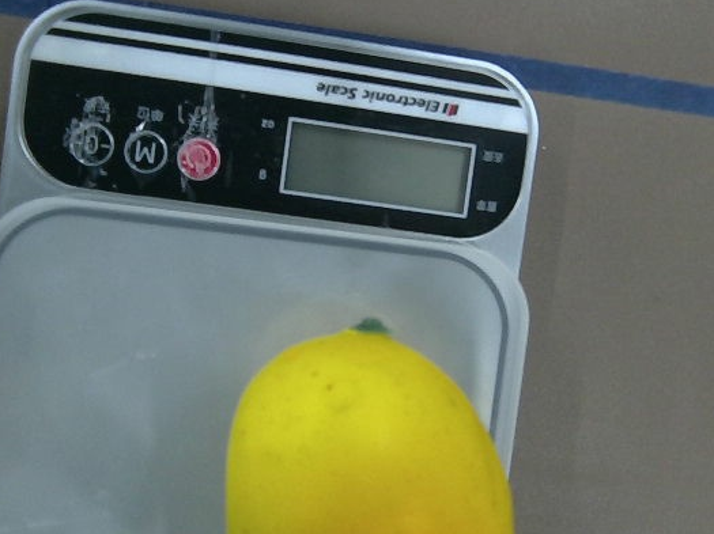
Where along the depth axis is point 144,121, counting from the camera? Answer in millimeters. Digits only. 170
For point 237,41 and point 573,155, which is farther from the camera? point 573,155
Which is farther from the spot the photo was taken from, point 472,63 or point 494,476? point 472,63
